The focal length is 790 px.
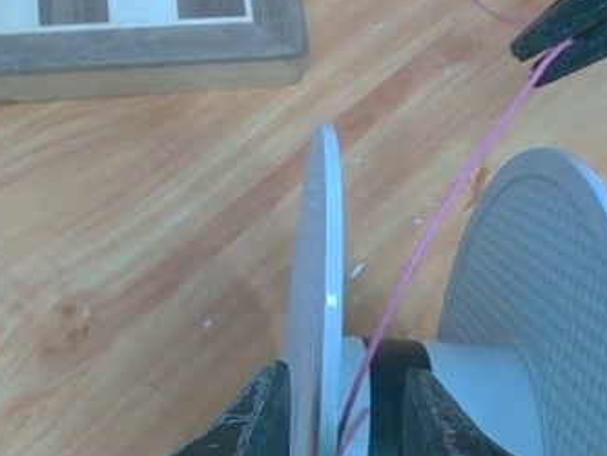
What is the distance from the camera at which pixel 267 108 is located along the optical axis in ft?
1.247

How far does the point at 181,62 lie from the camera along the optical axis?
1.178 feet

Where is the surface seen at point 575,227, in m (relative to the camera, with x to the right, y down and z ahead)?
(0.065, 0.000, 0.184)

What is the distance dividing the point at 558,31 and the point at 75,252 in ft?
0.757

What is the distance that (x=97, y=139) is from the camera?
36.7 centimetres

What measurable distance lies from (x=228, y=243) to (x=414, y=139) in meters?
0.103

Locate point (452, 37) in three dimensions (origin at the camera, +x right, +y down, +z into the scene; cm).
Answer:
(7.6, -9.6, 40.3)

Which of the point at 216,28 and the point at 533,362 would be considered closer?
the point at 533,362

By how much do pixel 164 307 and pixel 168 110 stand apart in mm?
94

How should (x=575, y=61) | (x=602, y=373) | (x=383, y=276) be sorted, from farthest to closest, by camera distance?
(x=383, y=276), (x=575, y=61), (x=602, y=373)

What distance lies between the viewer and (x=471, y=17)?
40.8 centimetres

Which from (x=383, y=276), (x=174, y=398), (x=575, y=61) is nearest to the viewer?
(x=575, y=61)

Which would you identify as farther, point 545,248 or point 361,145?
point 361,145

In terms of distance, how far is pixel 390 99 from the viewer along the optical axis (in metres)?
0.387

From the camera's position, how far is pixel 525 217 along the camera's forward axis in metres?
0.212

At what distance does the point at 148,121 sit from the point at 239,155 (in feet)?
0.147

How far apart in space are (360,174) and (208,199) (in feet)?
0.233

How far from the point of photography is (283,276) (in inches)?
13.84

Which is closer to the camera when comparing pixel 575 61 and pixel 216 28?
pixel 575 61

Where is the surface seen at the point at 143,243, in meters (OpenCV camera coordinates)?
(-0.070, 0.007, 0.352)

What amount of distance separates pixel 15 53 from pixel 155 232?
0.096 metres

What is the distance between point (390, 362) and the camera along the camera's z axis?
20.5 centimetres

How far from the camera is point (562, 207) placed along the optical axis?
0.192 metres
